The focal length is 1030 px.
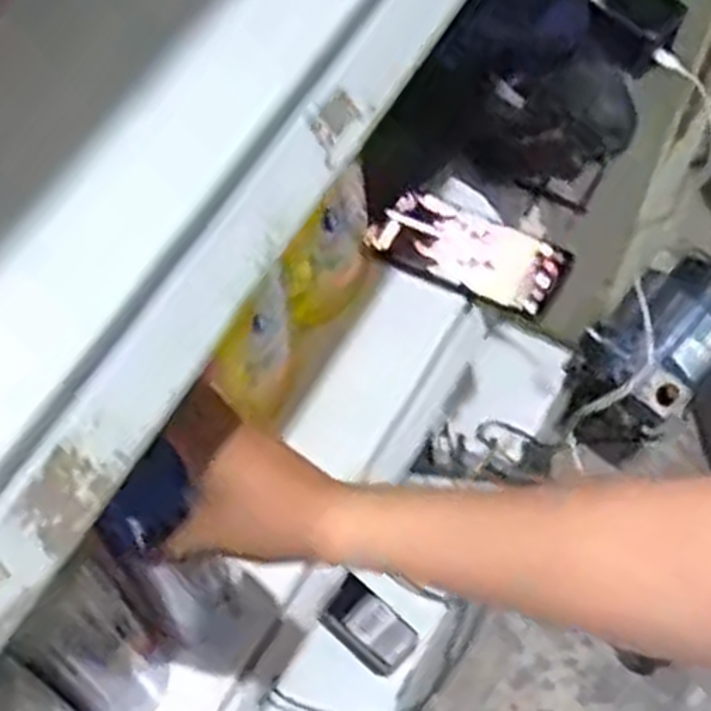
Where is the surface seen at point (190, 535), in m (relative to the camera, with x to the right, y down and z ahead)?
(-0.080, 0.087, 0.492)

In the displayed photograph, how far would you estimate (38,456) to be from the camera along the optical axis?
0.296 meters

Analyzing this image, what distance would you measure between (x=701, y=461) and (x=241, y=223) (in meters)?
1.229

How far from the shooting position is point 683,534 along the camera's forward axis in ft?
1.240

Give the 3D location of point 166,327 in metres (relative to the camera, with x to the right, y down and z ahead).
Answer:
(-0.061, -0.009, 0.333)

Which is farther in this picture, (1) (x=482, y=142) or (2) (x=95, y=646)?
(1) (x=482, y=142)

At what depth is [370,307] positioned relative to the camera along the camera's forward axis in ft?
2.695

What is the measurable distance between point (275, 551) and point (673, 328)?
3.215 feet

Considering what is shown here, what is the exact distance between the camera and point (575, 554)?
15.88 inches

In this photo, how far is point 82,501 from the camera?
309mm

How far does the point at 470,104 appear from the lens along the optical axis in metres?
0.809

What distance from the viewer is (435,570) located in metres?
0.438

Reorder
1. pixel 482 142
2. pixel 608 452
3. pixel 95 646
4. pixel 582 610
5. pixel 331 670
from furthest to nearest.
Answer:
pixel 608 452
pixel 331 670
pixel 482 142
pixel 95 646
pixel 582 610

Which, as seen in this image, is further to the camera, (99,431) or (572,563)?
(572,563)

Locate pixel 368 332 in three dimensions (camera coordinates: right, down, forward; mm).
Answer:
(10, -17, 828)

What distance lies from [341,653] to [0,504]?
0.902m

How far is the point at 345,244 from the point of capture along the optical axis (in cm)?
75.3

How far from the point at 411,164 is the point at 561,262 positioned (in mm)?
152

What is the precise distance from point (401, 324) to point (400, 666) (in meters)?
0.499

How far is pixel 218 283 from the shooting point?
13.69 inches

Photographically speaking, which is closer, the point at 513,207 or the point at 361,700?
the point at 513,207

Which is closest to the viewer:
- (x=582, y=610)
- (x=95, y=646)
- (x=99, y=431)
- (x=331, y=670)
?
(x=99, y=431)

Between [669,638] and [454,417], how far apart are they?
99.9 cm
